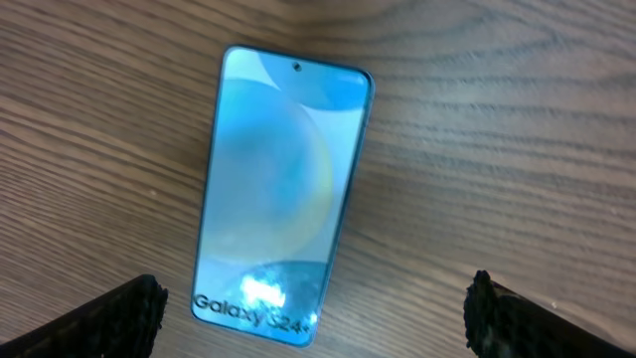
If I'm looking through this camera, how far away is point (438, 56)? 15.5 centimetres.
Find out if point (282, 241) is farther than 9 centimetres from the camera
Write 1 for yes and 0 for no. 1
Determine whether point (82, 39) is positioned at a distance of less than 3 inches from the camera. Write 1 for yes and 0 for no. 0
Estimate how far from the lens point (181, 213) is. 18.7 centimetres.
